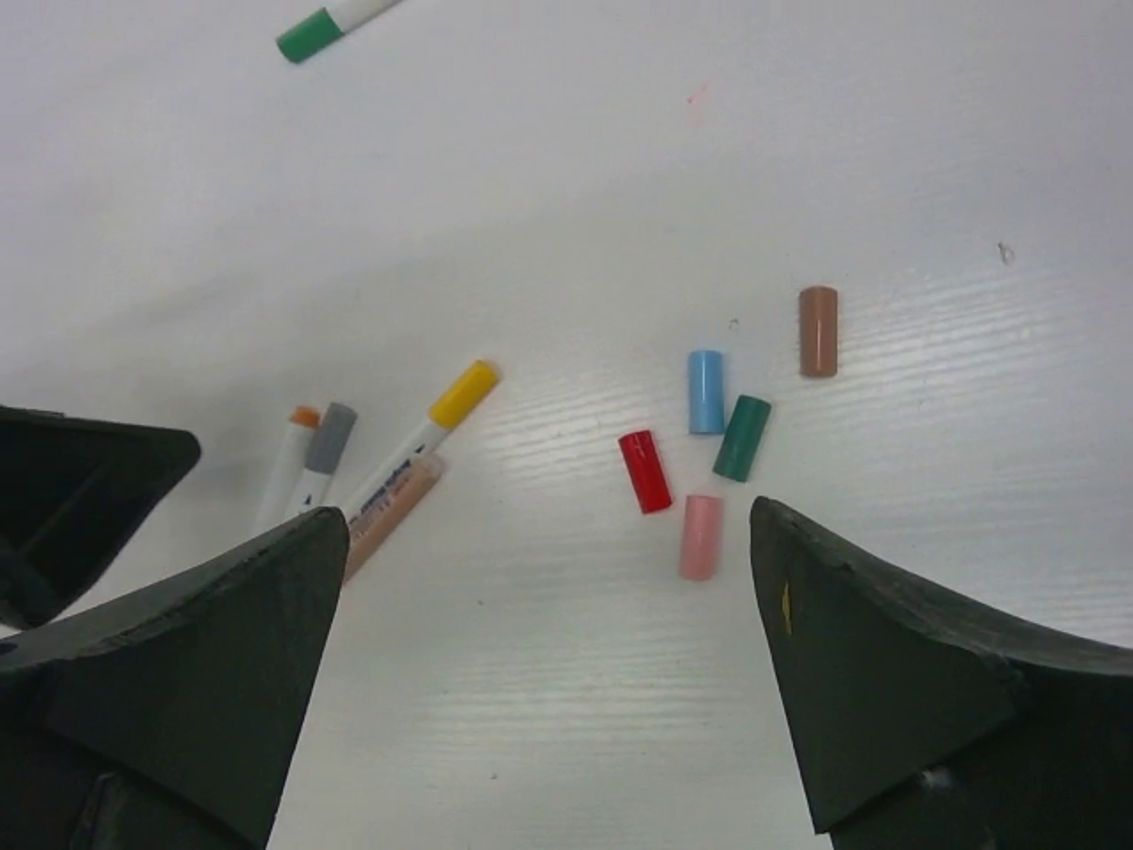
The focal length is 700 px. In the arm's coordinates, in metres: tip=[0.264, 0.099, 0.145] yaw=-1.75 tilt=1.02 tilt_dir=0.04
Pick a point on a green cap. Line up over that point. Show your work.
Green cap: pixel (749, 417)
Going straight down, the gripper lands at: (661, 513)
Error right in the picture: about 0.033 m
Error up in the picture: about 0.035 m
Picture right, in the arm's axes = (cos(yaw), sin(yaw)) = (cos(-1.75), sin(-1.75)) = (-0.178, -0.984)
Picture up, in the arm's axes = (-sin(yaw), cos(yaw)) = (0.984, -0.178)
Move = error right * picture right + error up * picture up = 0.033 * (-0.178, -0.984) + 0.035 * (0.984, -0.178) = (0.029, -0.039) m
Target = tip + move = (0.264, 0.099) + (0.029, -0.039) = (0.293, 0.060) m
Distance to move = sqrt(0.029^2 + (-0.039)^2) = 0.049 m
Lined up before moving (within 0.02 m)? 0.049 >= 0.02, so no
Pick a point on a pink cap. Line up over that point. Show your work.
Pink cap: pixel (701, 509)
Going straight down, the gripper lands at: (661, 513)
Error right in the picture: about 0.015 m
Error up in the picture: about 0.002 m
Picture right, in the arm's axes = (cos(yaw), sin(yaw)) = (cos(-1.75), sin(-1.75)) = (-0.178, -0.984)
Picture up, in the arm's axes = (-sin(yaw), cos(yaw)) = (0.984, -0.178)
Move = error right * picture right + error up * picture up = 0.015 * (-0.178, -0.984) + 0.002 * (0.984, -0.178) = (-0.001, -0.015) m
Target = tip + move = (0.264, 0.099) + (-0.001, -0.015) = (0.263, 0.084) m
Distance to move = sqrt((-0.001)^2 + (-0.015)^2) = 0.015 m
Lined up before moving (within 0.02 m)? 0.015 < 0.02, so yes
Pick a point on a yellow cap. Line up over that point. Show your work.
Yellow cap: pixel (473, 385)
Going straight down, the gripper lands at: (661, 513)
Error right in the picture: about -0.074 m
Error up in the picture: about 0.052 m
Picture right, in the arm's axes = (cos(yaw), sin(yaw)) = (cos(-1.75), sin(-1.75)) = (-0.178, -0.984)
Picture up, in the arm's axes = (-sin(yaw), cos(yaw)) = (0.984, -0.178)
Move = error right * picture right + error up * picture up = -0.074 * (-0.178, -0.984) + 0.052 * (0.984, -0.178) = (0.064, 0.064) m
Target = tip + move = (0.264, 0.099) + (0.064, 0.064) = (0.328, 0.163) m
Distance to move = sqrt(0.064^2 + 0.064^2) = 0.091 m
Lined up before moving (within 0.02 m)? 0.091 >= 0.02, so no
